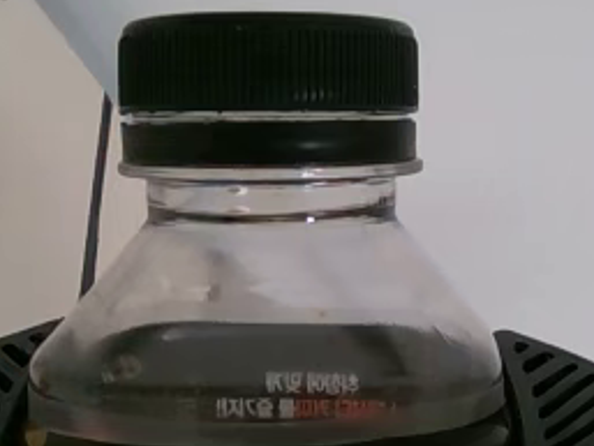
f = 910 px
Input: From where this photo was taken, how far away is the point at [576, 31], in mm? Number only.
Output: 630
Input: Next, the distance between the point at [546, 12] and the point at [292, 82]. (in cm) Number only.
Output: 55.6
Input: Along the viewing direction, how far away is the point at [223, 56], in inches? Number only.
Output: 4.0
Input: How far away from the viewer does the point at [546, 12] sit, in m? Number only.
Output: 0.618
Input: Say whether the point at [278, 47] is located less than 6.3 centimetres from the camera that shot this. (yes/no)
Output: No
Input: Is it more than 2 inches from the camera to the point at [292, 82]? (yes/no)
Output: Yes
